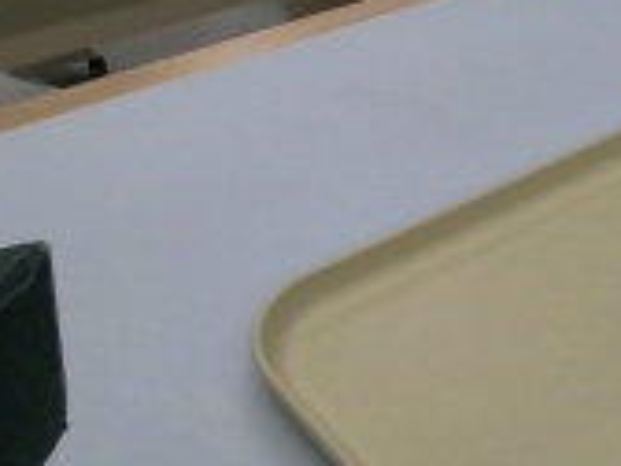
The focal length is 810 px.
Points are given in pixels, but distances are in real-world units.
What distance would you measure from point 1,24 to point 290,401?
4.245ft

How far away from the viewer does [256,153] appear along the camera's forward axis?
37.1 cm

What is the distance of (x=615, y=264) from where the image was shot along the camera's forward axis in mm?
266

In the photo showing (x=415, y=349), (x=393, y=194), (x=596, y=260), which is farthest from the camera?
(x=393, y=194)

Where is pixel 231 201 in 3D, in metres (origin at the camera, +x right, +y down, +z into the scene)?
(-0.033, -0.013, 0.336)

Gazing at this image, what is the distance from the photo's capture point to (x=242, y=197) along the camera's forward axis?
33.7 cm

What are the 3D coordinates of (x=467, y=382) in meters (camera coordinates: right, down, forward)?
(0.045, 0.043, 0.229)

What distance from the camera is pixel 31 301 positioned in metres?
0.089

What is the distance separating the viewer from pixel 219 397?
23.8cm

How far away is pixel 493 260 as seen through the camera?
276 mm

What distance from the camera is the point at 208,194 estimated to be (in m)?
0.342

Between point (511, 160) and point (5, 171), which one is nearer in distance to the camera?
point (511, 160)

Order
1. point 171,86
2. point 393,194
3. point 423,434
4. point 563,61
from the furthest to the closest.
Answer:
1. point 171,86
2. point 563,61
3. point 393,194
4. point 423,434

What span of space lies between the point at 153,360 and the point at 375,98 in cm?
20.4

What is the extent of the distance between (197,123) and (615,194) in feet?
0.672

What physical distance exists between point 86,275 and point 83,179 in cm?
8.0

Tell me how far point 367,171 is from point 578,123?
3.94 inches

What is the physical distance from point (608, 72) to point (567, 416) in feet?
0.806

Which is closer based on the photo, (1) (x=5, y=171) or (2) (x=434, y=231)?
(2) (x=434, y=231)

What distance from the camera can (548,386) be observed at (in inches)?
8.81

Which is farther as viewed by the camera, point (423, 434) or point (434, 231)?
point (434, 231)

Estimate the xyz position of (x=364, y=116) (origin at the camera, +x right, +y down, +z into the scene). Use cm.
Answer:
(2.6, -5.7, 39.2)

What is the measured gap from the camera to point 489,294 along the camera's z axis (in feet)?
0.857
